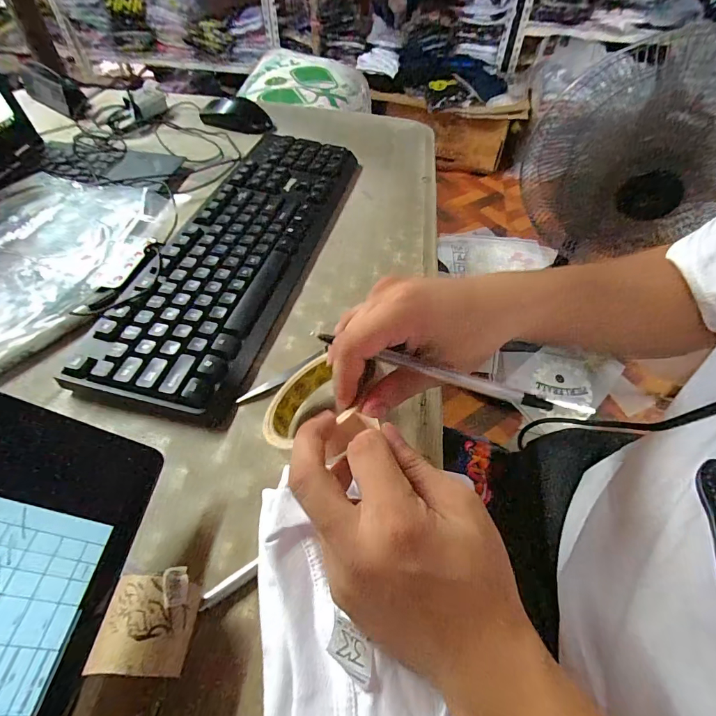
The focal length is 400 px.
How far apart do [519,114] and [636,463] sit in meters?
2.241

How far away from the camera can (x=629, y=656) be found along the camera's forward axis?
0.861 ft

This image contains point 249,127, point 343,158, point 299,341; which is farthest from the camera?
point 249,127

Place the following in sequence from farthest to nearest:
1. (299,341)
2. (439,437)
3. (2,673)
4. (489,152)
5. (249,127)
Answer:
(489,152) > (249,127) > (299,341) > (439,437) > (2,673)

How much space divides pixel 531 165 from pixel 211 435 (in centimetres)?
89.7

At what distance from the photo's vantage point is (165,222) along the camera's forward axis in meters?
0.460

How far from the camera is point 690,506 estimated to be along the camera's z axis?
9.37 inches

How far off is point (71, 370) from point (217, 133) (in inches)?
18.78

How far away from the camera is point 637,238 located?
78.7cm

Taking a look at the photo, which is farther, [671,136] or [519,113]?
[519,113]

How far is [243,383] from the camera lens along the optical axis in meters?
0.329

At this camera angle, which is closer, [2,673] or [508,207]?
[2,673]

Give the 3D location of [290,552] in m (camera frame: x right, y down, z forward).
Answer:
(-0.038, 0.110, 0.224)

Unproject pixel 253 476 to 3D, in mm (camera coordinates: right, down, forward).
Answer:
(-75, 85, 282)

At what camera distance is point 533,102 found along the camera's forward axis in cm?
199.3

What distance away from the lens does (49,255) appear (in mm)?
375

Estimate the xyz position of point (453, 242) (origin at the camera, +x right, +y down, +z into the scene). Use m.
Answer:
(0.429, -0.520, 1.781)

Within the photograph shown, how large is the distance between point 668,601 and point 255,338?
346 millimetres

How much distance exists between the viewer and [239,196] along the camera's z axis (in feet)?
1.526

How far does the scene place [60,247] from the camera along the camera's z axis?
0.384 metres

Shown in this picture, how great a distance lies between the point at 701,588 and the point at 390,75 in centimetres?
247.2

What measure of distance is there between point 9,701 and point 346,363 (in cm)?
20.2

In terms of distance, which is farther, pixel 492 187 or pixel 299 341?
pixel 492 187
